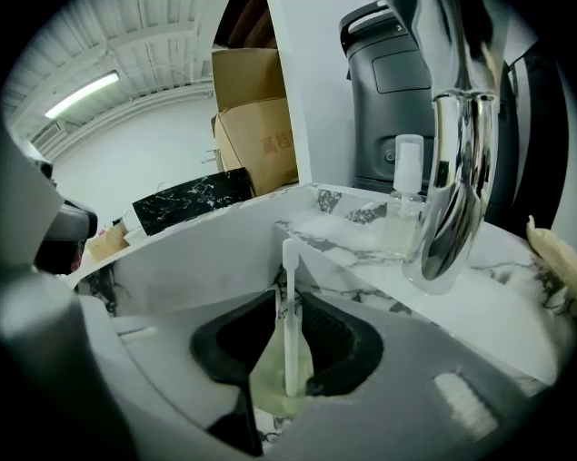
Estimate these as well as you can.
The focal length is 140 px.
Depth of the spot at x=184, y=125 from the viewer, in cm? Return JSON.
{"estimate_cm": 164.9}
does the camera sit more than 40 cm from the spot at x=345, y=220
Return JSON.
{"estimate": false}
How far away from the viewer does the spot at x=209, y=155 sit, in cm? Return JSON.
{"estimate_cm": 203.6}
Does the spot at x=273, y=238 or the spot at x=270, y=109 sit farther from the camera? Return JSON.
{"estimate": "spot at x=270, y=109"}
